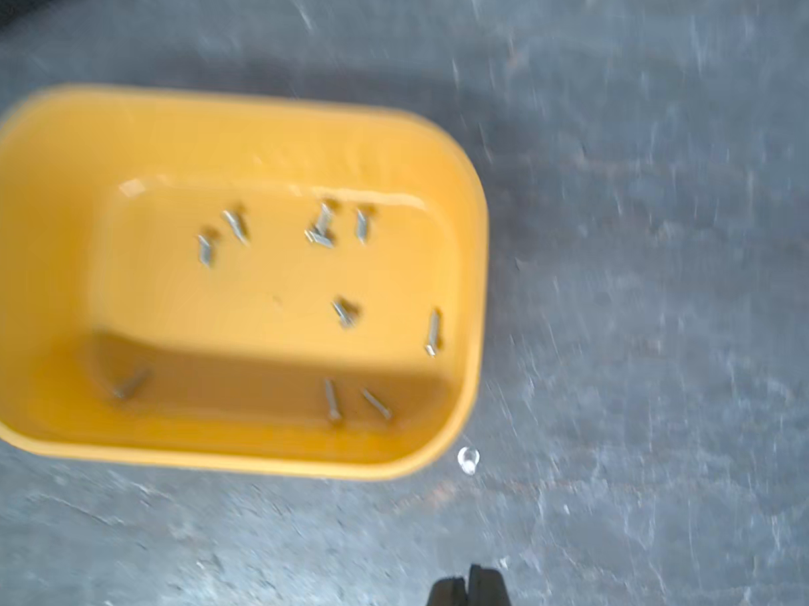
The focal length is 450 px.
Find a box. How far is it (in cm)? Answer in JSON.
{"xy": [28, 263], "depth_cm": 23.2}
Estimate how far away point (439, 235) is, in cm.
27.6
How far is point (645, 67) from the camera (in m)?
0.29
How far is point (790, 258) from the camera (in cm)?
28.6
